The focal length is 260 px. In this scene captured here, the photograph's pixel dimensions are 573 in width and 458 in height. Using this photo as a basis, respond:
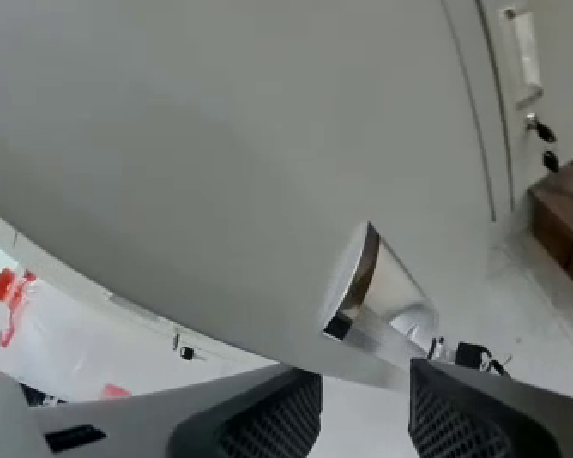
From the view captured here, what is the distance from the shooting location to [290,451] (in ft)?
0.245

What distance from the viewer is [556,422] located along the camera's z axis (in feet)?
0.094

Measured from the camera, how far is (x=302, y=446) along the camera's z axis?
8.1cm

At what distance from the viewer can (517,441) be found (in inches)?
1.23

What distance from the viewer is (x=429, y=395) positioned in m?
0.068

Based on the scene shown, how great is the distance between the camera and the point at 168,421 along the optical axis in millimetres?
54

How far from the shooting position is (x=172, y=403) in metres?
0.061

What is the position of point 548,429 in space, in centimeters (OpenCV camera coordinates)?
(5.2, 4.5, 2.8)

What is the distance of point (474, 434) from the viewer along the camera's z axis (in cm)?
4.5

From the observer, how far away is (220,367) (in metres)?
0.539
